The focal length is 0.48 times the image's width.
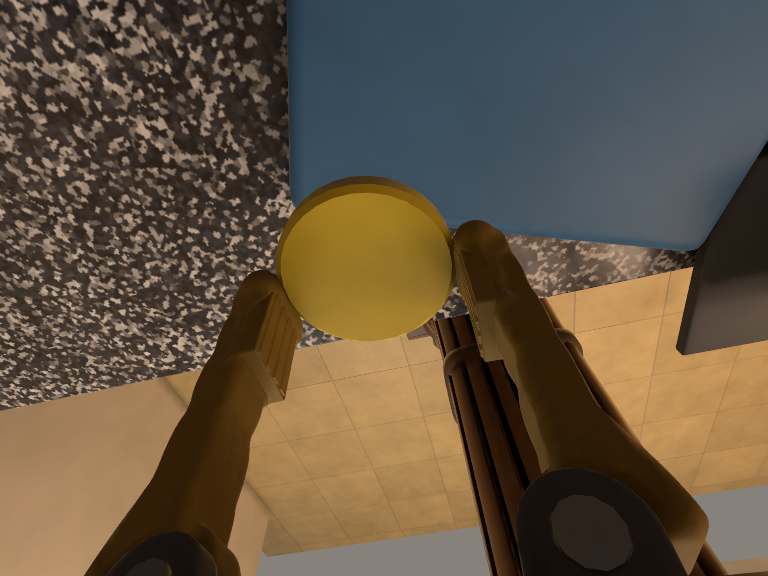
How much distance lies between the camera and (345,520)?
224.5 centimetres

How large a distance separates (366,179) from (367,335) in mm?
56

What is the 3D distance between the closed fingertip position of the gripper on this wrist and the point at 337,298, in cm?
1.4

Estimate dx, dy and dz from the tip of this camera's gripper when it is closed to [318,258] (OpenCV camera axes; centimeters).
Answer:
(-1.7, -0.8, -1.3)

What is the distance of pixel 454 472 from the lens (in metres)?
2.004

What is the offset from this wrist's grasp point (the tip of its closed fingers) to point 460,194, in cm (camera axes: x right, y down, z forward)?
(4.5, -4.9, 7.3)

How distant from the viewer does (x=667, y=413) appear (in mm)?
1783

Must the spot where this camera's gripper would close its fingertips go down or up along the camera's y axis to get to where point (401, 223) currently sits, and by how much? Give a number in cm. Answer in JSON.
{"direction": "up", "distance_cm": 1.8}

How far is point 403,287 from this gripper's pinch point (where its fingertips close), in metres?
0.012

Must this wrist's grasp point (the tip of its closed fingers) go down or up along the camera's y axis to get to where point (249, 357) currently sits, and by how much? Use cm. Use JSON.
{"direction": "down", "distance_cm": 2.0}

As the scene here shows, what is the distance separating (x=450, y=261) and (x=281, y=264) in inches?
2.14

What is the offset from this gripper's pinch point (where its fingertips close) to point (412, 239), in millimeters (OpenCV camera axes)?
(13, -14, -16)

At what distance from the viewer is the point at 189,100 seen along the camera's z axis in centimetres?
20.8

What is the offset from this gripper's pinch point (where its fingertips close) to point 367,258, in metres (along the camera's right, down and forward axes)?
(-0.001, -0.008, -0.013)

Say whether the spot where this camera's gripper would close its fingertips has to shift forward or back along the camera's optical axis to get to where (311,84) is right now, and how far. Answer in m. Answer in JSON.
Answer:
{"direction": "forward", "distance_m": 0.043}

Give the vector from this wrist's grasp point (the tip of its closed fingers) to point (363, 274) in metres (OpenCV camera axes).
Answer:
(-0.003, -0.003, -0.009)

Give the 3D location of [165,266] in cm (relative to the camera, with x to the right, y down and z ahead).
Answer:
(-14.9, -1.5, 26.3)

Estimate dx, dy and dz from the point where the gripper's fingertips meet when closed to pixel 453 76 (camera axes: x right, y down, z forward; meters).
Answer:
(0.036, -0.096, 0.042)

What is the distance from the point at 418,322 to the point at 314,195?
0.057m

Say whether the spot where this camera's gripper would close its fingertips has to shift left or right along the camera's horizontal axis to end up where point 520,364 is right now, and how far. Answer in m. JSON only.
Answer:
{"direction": "right", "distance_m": 0.032}
